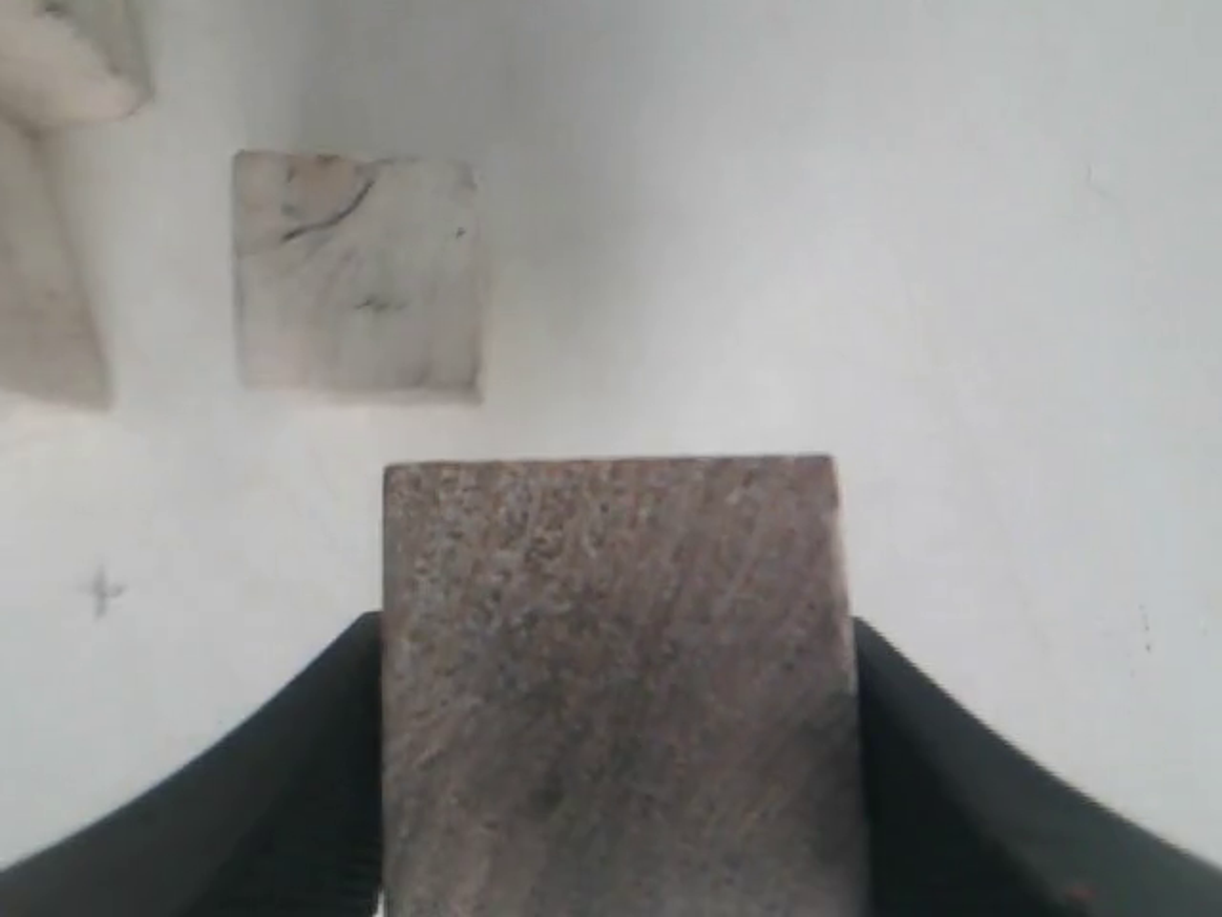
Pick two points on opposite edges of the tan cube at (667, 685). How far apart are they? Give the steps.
Real size ≈ 4.6 cm
Edge pixels: (382, 685), (856, 685)
Size in the image = 856 - 382 = 474 px
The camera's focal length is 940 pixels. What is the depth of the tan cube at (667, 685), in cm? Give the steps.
Depth = focal length · real size / size in the image = 940 · 4.6 / 474 = 9.1 cm
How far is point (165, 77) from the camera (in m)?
0.190
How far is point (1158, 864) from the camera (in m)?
0.066
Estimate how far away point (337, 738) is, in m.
0.087
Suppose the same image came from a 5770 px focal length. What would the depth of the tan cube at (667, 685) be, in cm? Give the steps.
Depth = focal length · real size / size in the image = 5770 · 4.6 / 474 = 56.0 cm
